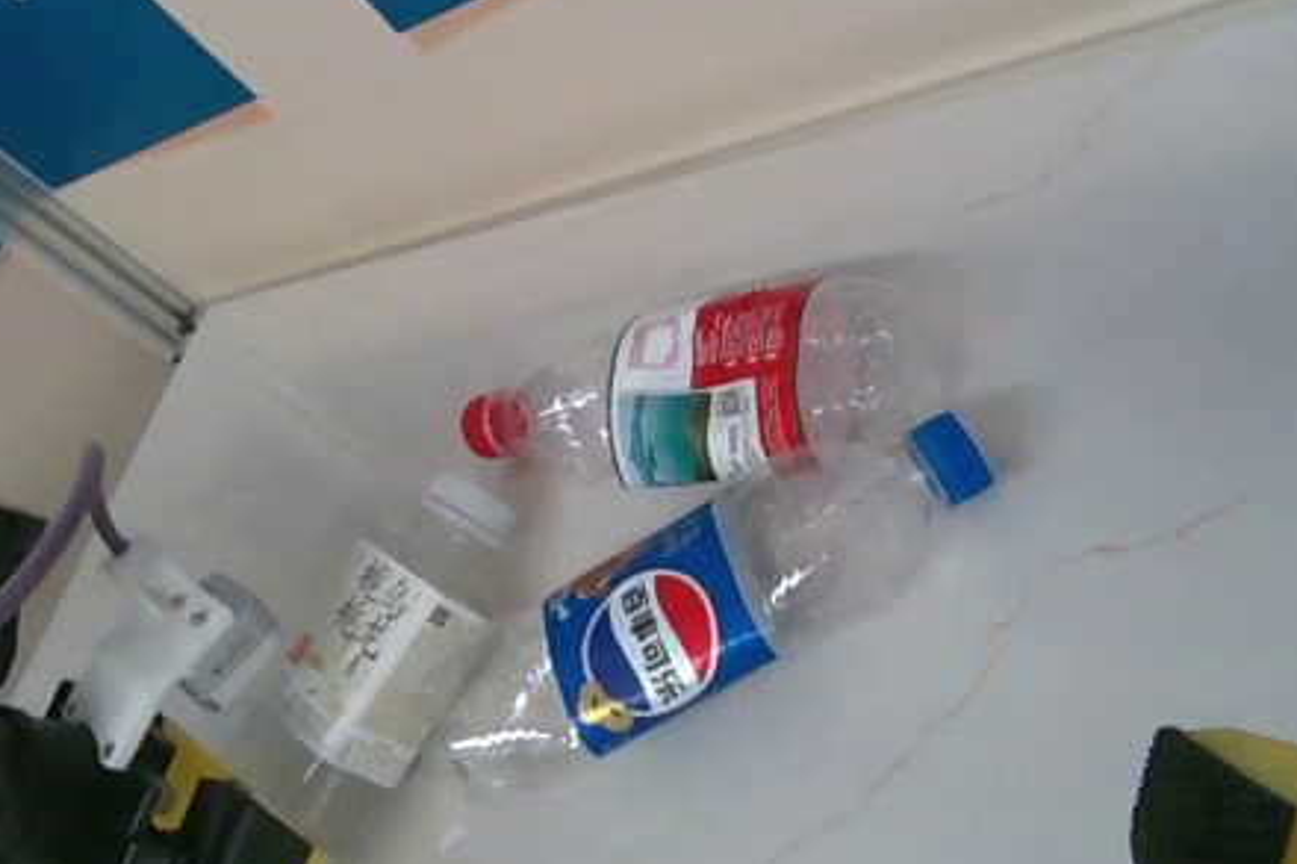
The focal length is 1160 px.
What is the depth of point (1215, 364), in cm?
38.6
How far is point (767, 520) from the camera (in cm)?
41.6
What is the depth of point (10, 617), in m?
0.382
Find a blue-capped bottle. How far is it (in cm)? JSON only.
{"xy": [788, 555], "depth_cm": 40.4}
